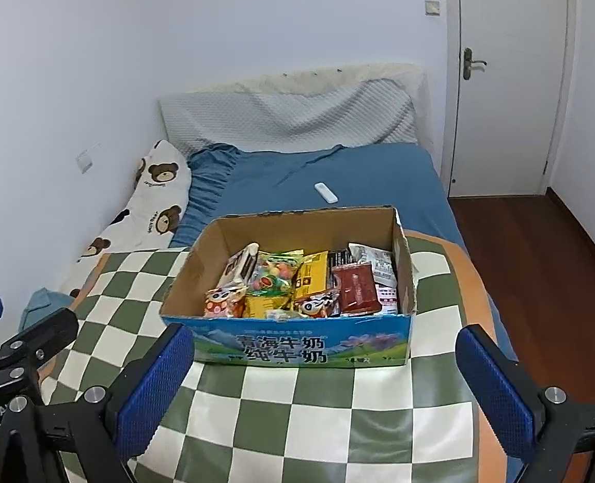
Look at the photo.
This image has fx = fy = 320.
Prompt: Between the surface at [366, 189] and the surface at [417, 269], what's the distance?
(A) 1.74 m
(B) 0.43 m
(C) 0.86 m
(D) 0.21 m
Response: (C) 0.86 m

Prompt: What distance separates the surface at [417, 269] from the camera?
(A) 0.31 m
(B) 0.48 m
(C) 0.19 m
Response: (B) 0.48 m

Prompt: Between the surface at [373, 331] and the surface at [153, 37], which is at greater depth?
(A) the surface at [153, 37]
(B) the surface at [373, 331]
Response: (A) the surface at [153, 37]

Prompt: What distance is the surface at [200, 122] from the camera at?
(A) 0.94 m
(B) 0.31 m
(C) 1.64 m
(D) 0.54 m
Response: (C) 1.64 m

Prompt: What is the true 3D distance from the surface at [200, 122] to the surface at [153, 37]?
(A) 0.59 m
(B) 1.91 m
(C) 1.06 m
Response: (A) 0.59 m

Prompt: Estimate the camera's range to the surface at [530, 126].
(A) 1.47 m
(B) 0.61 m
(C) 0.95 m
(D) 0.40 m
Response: (A) 1.47 m

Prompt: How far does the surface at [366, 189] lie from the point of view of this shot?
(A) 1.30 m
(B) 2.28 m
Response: (A) 1.30 m

